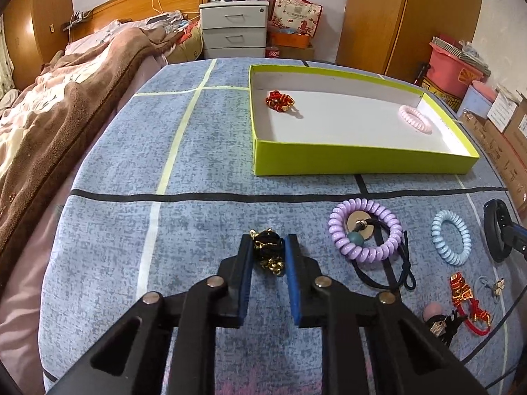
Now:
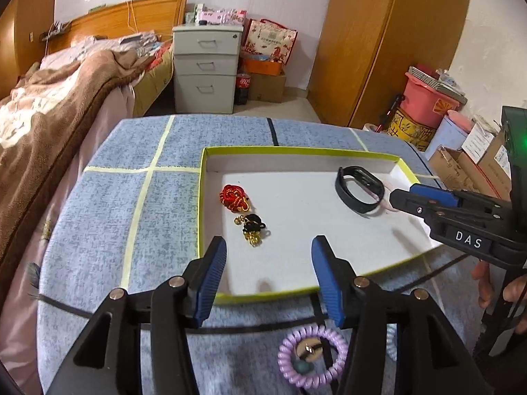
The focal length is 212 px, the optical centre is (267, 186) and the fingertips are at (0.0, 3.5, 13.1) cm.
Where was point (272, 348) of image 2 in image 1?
[322, 218]
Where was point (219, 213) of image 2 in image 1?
[266, 111]
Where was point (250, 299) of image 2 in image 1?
[297, 167]
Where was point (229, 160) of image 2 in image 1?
[272, 78]
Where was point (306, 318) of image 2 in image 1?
[353, 194]
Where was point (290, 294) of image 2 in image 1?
[336, 170]
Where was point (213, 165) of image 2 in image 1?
[258, 82]
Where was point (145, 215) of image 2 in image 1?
[195, 115]
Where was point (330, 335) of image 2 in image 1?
[379, 210]
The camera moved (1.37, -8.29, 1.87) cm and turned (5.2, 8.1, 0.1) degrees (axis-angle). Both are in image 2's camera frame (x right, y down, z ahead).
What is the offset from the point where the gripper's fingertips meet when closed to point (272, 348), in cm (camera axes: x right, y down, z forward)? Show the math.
Match in image 1: (322, 218)
Lens distortion: too large to triangulate
Depth ≈ 12.1 cm
Right of the camera ≈ 0.3 cm
Down from the camera ≈ 11.8 cm
From the fingertips = (right, down, depth) − fingertips = (0.3, 11.8, 12.1) − (0.0, 3.5, 13.1) = (0.3, 8.3, -1.0) cm
Would closing now pinch that exact spot? no
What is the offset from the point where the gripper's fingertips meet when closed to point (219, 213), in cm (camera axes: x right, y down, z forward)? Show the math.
Match in image 1: (266, 111)
Lens distortion: small
With the camera's turn undone = (266, 111) rotated by (-5.2, -8.1, -0.1) degrees = (236, 131)
Disparity in y = 131 − 213 = -82 px
Pixels from centre = 131 − 186 = -55 px
Depth = (focal length × move down − pixels from centre × move ahead) / disparity = (212 × (-8.29) − (-55) × 1.87) / (-82) = (-1757.48 − (-102.85)) / (-82) = -1654.63 / (-82) = 20.2 cm
Right of the camera ≈ -4.7 cm
Down from the camera ≈ 2.7 cm
From the fingertips = (right, down, depth) − fingertips = (-4.7, 2.7, 20.2) − (0.0, 3.5, 13.1) = (-4.7, -0.8, 7.1) cm
Would closing now pinch that exact spot? no
